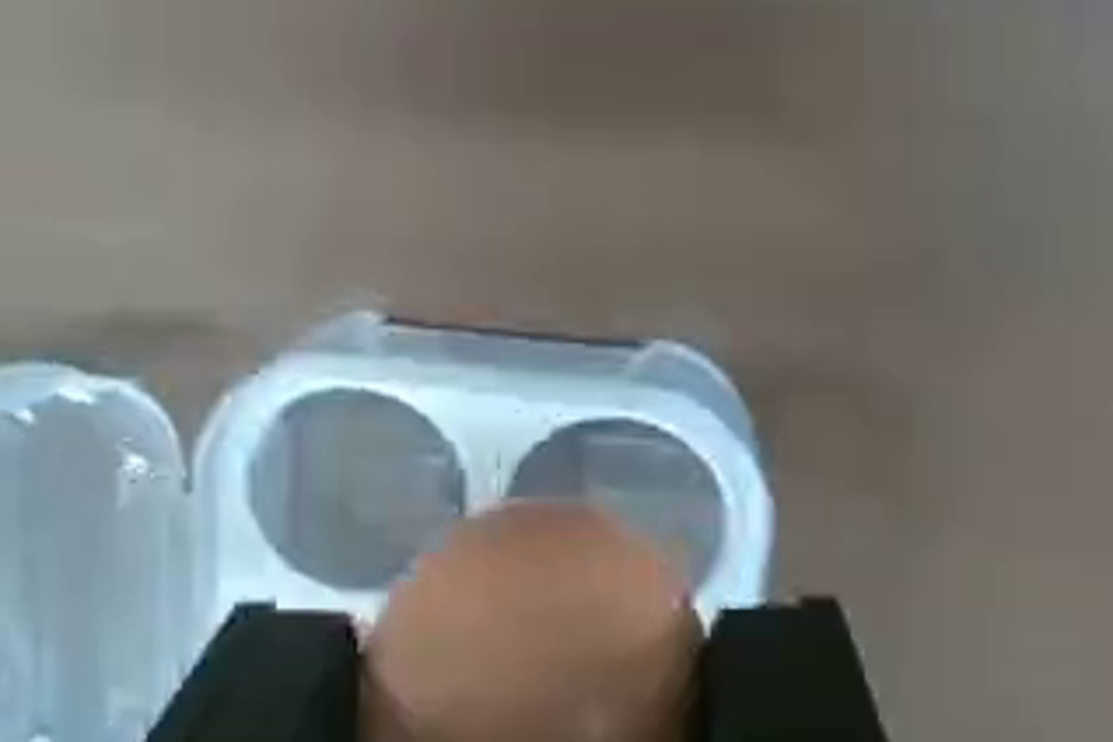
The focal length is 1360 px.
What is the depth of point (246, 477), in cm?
24.5
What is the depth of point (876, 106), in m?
0.252
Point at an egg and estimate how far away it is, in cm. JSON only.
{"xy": [530, 656], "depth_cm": 12.4}
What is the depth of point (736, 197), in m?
0.257
